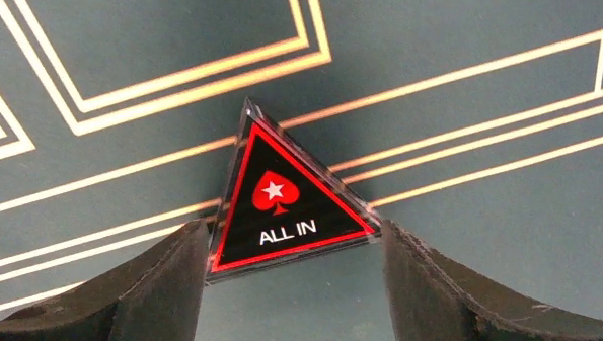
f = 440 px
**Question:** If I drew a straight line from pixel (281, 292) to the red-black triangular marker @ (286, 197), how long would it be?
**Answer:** 50 millimeters

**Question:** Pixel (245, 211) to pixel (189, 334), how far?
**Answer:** 42 millimeters

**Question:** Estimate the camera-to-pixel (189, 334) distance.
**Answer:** 123 millimeters

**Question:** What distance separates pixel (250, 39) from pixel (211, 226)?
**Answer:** 66 millimeters

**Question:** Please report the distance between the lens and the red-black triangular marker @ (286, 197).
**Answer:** 145 millimeters

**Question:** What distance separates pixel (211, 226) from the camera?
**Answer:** 153 millimeters

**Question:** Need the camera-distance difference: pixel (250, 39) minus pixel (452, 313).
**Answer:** 37 millimeters

